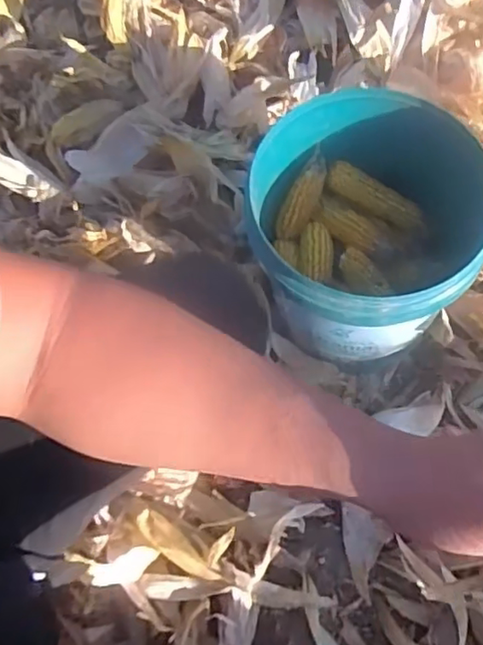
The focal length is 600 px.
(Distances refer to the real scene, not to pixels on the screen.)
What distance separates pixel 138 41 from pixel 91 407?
2.885 feet

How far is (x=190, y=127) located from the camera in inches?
39.34

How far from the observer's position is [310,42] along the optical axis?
99.2 centimetres

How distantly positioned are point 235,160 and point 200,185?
0.253 feet

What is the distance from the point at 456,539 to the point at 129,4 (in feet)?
3.468

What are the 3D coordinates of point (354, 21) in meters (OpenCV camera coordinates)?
(0.191, -0.507, 0.929)

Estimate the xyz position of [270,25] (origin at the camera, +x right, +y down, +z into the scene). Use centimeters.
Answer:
(5.4, -55.0, 103.8)

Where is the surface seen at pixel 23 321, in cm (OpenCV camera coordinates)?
(-12.8, -0.4, 38.7)

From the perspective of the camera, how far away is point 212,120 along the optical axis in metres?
1.037

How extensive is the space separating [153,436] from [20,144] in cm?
90.1

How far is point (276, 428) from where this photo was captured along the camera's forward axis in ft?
1.194

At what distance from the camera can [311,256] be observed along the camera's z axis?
84.0 cm

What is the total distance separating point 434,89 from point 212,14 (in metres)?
0.511

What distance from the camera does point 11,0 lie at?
3.991 feet

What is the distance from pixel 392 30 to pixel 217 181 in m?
0.398

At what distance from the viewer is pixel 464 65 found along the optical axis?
880 millimetres

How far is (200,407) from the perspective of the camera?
1.215ft

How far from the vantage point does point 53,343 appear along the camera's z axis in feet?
1.266
